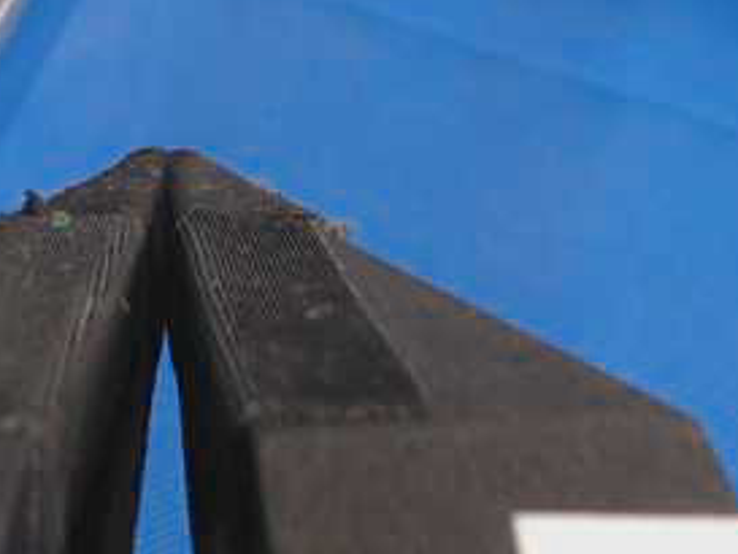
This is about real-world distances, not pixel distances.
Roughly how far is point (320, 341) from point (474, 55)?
219 mm

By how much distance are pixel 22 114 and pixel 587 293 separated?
0.097 metres

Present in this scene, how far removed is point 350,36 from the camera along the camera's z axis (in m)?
0.306

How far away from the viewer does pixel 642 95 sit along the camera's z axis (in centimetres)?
30.9

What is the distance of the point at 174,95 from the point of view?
0.292m

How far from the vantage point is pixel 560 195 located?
0.292 m

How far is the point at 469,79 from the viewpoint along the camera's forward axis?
30.5cm

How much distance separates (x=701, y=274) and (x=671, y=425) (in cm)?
21.4

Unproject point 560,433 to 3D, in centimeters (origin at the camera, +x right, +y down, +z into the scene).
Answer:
(0.8, 0.7, 7.7)

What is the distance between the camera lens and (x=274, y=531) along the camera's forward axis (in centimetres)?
7.0

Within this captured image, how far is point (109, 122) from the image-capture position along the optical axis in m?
0.286

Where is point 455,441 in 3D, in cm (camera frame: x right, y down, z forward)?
(0.4, 0.7, 7.6)

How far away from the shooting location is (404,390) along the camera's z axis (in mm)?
86

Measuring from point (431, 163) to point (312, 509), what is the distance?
223 mm

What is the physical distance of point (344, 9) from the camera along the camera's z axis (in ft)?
1.017

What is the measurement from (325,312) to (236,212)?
28mm

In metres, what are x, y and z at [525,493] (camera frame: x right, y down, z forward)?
(0.006, 0.009, 0.073)
